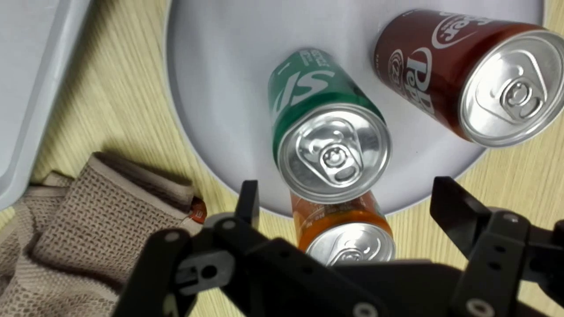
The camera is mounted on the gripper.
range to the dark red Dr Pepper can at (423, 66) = 16.8 centimetres
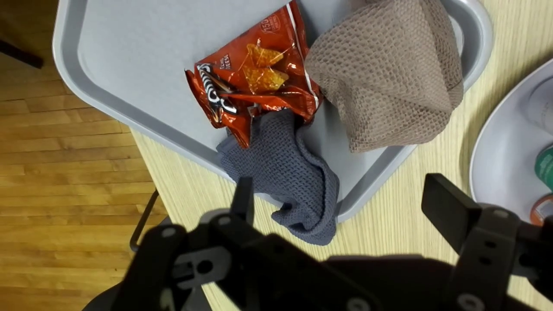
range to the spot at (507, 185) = 36.9 centimetres
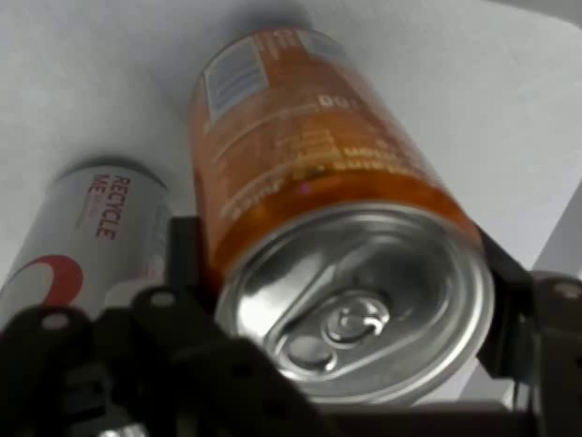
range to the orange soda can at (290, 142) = 14.7 centimetres
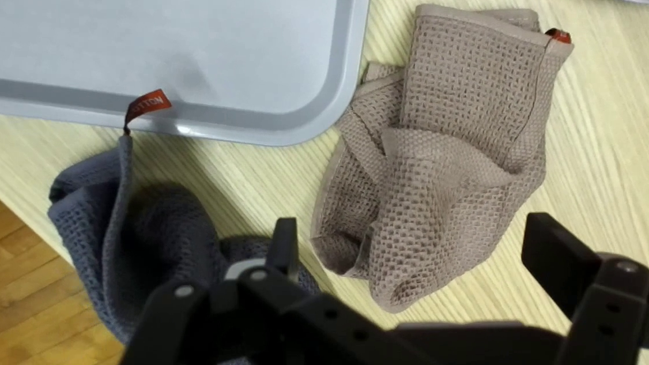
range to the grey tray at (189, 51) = 28.5 centimetres
